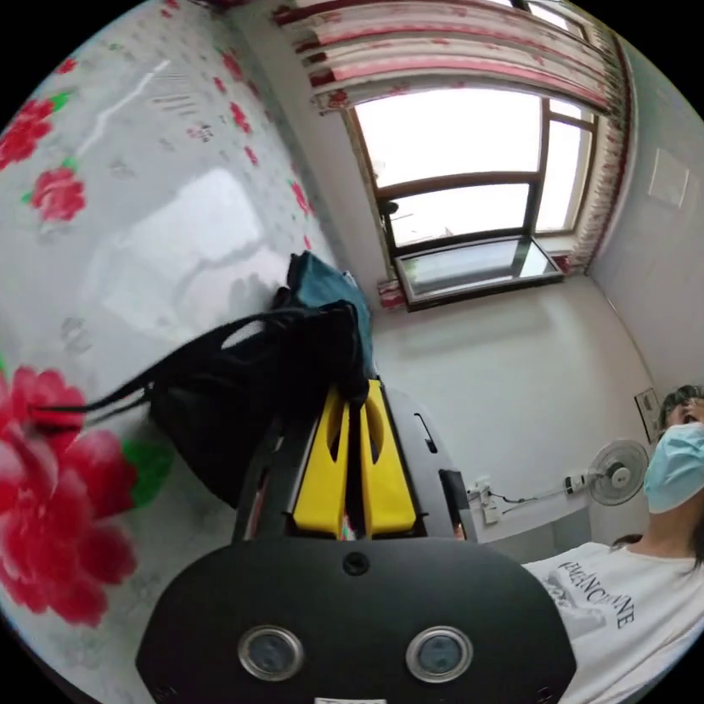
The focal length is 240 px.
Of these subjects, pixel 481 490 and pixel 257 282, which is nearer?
pixel 257 282

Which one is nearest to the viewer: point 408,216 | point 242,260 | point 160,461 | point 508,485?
point 160,461

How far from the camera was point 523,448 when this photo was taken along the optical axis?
1308 millimetres

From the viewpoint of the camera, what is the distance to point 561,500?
3.339ft

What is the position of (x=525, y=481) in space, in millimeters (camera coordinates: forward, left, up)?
(1192, -1178, -849)

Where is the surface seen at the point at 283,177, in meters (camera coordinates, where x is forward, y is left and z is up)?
(0.836, 0.287, 0.728)

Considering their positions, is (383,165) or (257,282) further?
(383,165)

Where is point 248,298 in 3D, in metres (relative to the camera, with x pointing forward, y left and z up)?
(0.447, 0.205, 0.109)

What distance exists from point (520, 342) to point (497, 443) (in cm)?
84.1

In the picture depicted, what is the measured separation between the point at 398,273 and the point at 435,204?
0.68 m

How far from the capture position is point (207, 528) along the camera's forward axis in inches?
7.75

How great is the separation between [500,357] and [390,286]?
106.3 centimetres

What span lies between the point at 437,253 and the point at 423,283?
35.2 centimetres

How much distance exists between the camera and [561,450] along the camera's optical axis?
46.87 inches

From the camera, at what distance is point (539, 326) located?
5.395 ft

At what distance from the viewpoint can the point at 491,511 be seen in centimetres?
116.9

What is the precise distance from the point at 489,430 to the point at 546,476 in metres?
0.55

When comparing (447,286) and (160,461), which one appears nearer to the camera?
(160,461)

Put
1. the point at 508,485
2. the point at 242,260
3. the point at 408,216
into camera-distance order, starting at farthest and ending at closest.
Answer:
the point at 408,216 > the point at 508,485 > the point at 242,260

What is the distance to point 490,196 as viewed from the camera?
1.61 meters

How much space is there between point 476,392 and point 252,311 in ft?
5.45

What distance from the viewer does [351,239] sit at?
1.59 metres

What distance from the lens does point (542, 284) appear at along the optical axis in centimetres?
159.3
